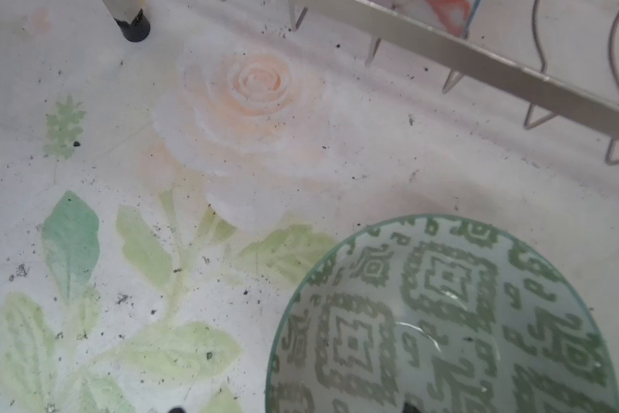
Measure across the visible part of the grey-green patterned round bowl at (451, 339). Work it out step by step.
Actual size ≈ 12.0 cm
Edges: (268, 367), (613, 367)
Apparent size = 613 − 268 = 345 px
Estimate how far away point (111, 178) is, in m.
0.189
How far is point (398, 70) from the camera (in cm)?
19.9
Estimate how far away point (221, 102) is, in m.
0.196
